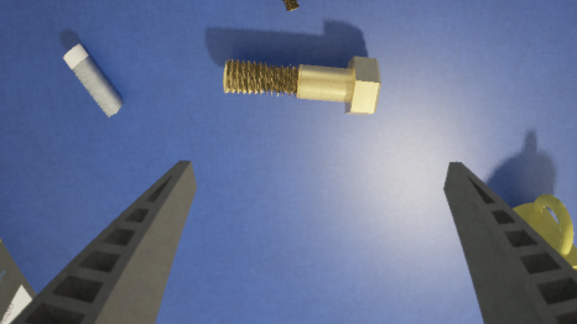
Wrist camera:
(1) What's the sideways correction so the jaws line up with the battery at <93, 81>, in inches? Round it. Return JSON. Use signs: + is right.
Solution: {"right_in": -6}
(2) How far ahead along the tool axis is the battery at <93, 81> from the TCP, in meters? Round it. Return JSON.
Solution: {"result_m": 0.10}
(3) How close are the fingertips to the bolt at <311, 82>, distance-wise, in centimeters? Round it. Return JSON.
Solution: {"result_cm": 10}
